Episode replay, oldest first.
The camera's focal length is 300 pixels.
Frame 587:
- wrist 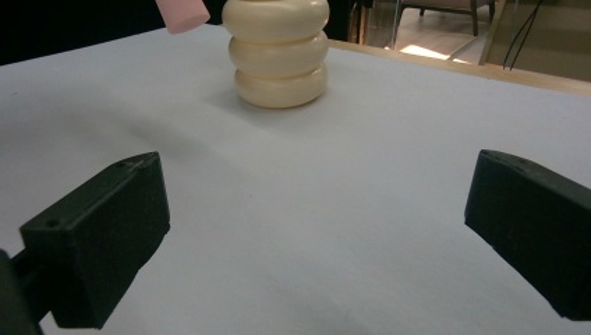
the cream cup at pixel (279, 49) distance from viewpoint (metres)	0.276
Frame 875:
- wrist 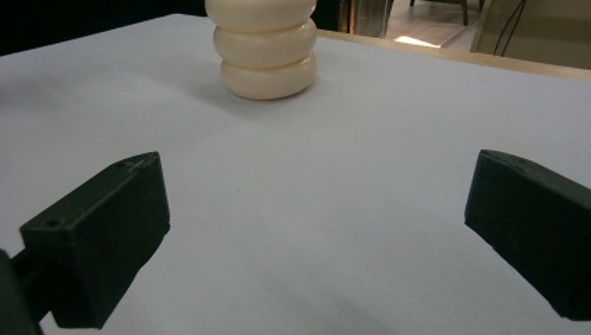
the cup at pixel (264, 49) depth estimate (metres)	0.267
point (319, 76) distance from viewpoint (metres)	0.349
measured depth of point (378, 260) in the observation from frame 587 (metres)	0.166
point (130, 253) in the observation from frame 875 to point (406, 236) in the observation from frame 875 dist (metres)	0.139
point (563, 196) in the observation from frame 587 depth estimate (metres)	0.065
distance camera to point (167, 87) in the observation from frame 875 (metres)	0.347
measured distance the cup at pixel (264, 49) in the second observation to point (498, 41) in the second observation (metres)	1.378
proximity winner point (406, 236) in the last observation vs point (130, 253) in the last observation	point (130, 253) in the last observation
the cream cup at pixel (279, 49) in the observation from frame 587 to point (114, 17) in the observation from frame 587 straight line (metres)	0.663
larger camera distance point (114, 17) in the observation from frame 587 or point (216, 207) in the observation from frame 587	point (114, 17) in the observation from frame 587
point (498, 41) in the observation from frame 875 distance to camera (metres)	1.249
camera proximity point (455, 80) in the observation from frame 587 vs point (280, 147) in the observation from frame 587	point (280, 147) in the observation from frame 587
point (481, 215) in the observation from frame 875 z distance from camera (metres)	0.075
